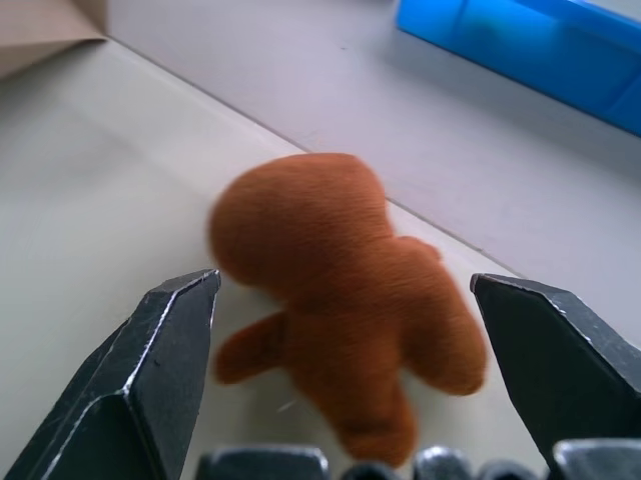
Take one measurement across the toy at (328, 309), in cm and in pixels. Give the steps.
True size ≈ 8.1 cm
Opposite edges: (218, 199), (400, 381)
Apparent size = √((400 − 218)² + (381 − 199)²) = 257 px
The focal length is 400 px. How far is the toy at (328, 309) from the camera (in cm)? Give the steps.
Depth = focal length × true size ÷ apparent size = 400 × 8.1 ÷ 257 = 12.6 cm
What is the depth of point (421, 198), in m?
0.191
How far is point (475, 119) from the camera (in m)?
0.231
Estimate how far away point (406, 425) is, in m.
0.115
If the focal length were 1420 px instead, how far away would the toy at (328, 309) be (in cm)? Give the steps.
Depth = focal length × true size ÷ apparent size = 1420 × 8.1 ÷ 257 = 44.8 cm
